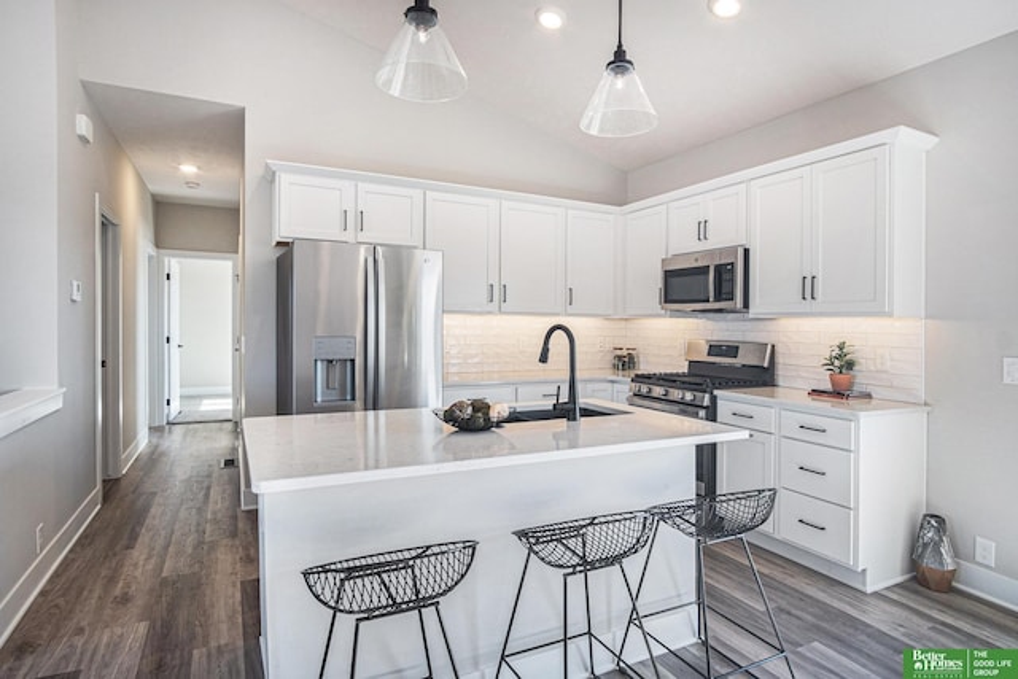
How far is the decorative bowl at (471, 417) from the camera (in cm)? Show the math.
Opposite edges: (433, 414), (510, 410)
Physical size ≈ 28.5 cm
Size in pixels = sqrt((510 - 433)^2 + (414 - 410)^2) = 77 px
Focal length ≈ 600 px
Distance = focal length * physical size / size in pixels = 600 * 28.5 / 77 = 222.1 cm
